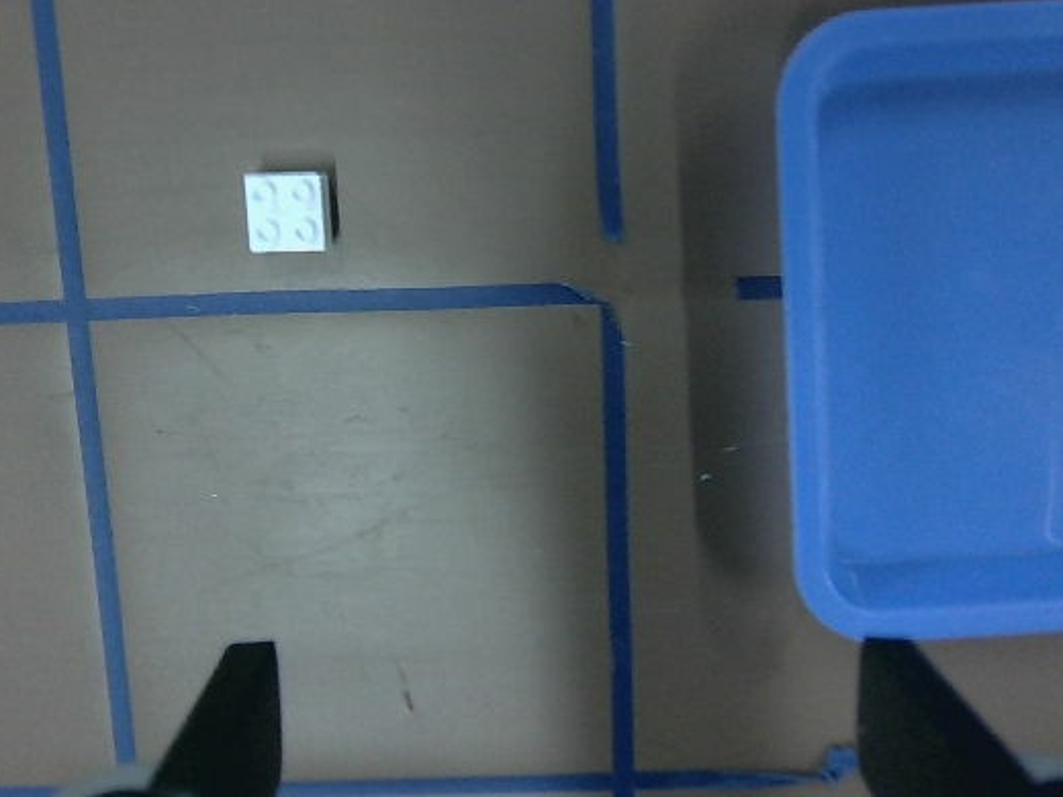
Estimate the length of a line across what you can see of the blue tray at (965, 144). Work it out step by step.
Real span ≈ 26.9 cm
Edge pixels: (963, 7), (963, 634)
Span in pixels = 634 − 7 = 627 px
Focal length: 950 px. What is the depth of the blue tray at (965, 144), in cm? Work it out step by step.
Distance = focal length × real span / span in pixels = 950 × 26.9 / 627 = 40.8 cm
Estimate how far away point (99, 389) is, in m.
0.43
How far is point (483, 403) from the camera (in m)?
0.43
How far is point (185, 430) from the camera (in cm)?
43.7
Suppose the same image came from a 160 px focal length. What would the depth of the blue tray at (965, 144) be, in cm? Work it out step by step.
Distance = focal length × real span / span in pixels = 160 × 26.9 / 627 = 6.9 cm
